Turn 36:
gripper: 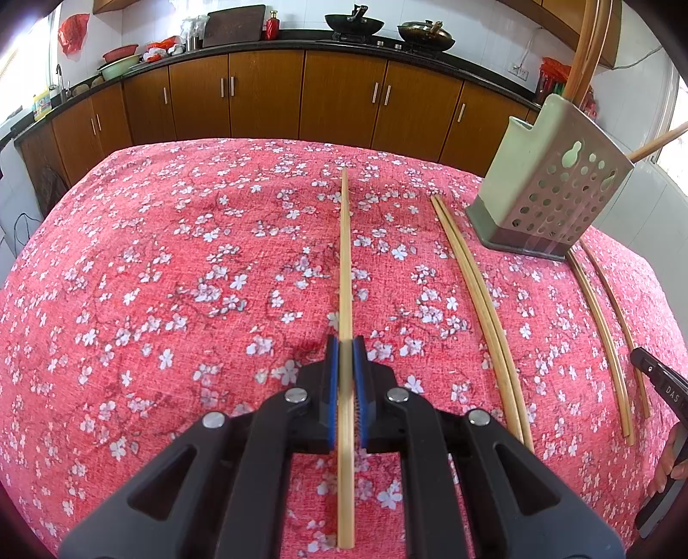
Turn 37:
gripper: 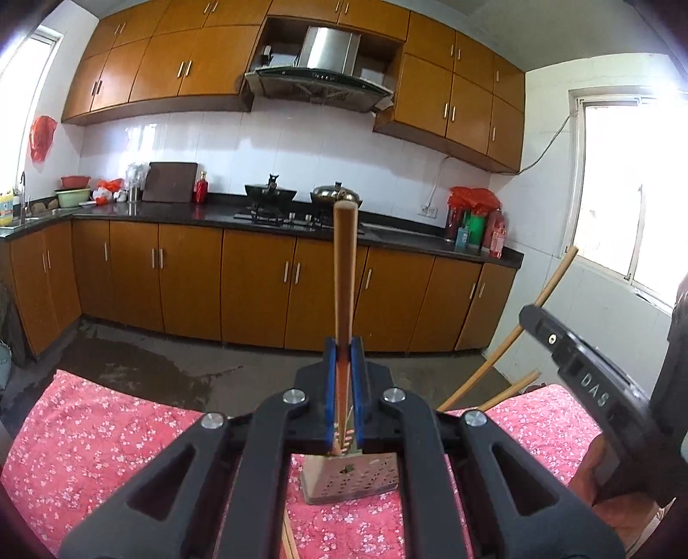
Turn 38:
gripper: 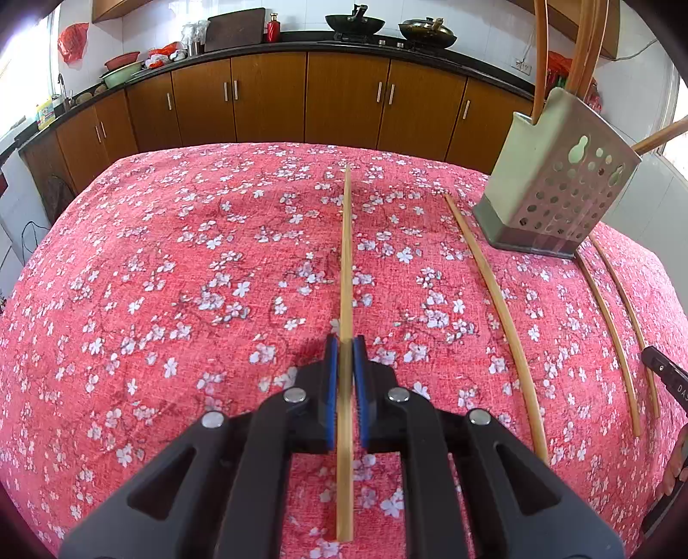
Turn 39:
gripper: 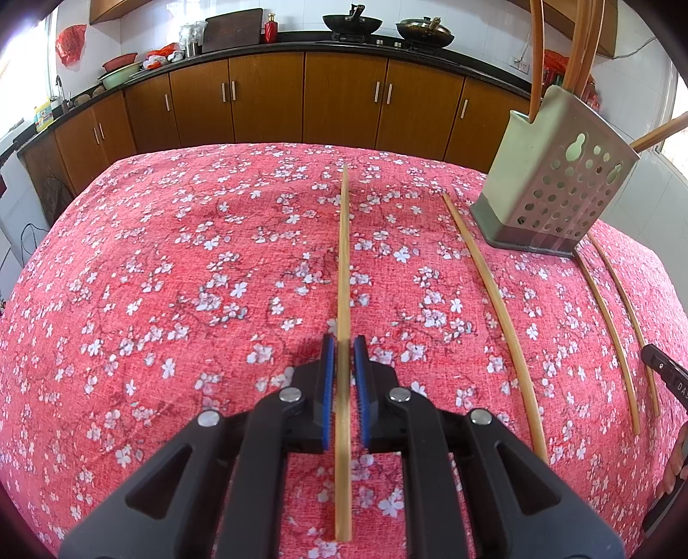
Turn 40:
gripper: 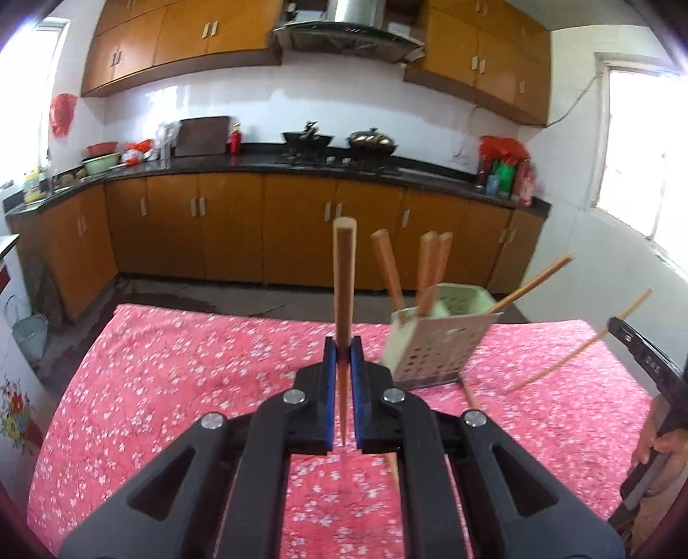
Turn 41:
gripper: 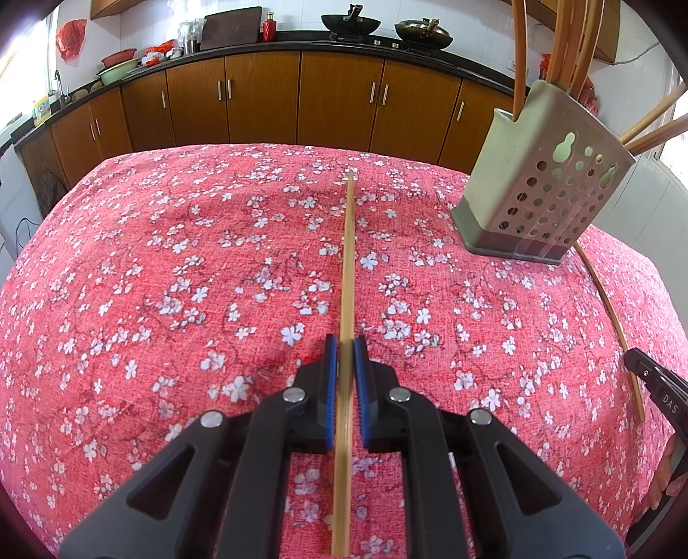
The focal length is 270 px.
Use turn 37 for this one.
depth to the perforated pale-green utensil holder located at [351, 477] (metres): 0.225
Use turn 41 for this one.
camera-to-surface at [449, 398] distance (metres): 0.117
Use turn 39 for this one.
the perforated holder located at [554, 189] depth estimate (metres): 0.145
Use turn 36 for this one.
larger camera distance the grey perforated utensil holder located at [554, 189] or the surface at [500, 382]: grey perforated utensil holder located at [554, 189]
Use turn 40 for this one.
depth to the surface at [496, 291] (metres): 1.808
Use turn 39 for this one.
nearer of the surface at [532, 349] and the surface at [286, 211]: surface at [532, 349]
